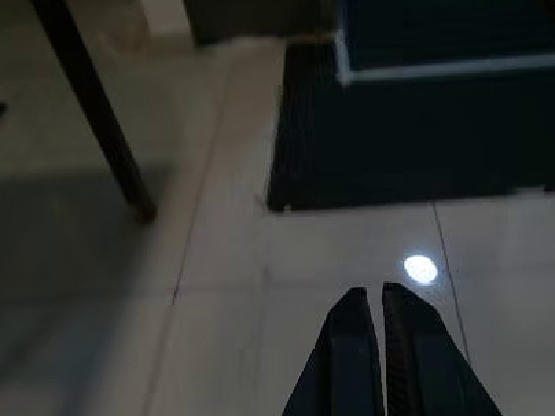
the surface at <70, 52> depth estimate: 105.1 centimeters.
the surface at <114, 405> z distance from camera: 96.6 centimeters.
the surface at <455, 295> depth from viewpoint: 102.0 centimeters.
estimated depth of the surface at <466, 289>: 102.9 centimeters.
